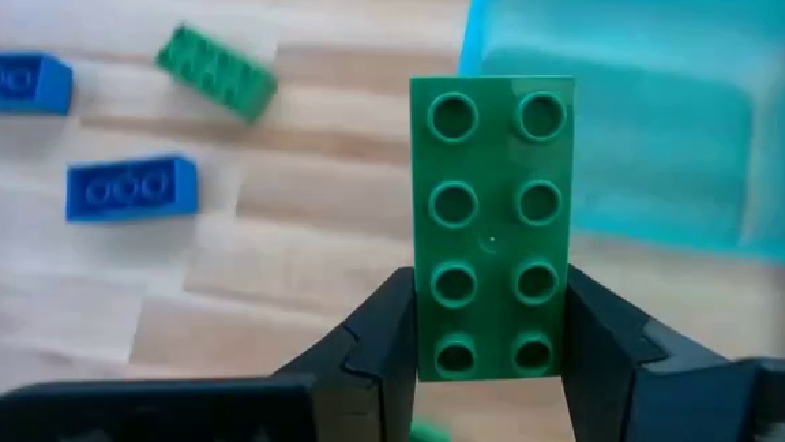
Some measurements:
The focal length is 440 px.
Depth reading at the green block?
3 inches
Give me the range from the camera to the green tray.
11 inches
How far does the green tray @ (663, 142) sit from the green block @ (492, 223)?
9 inches
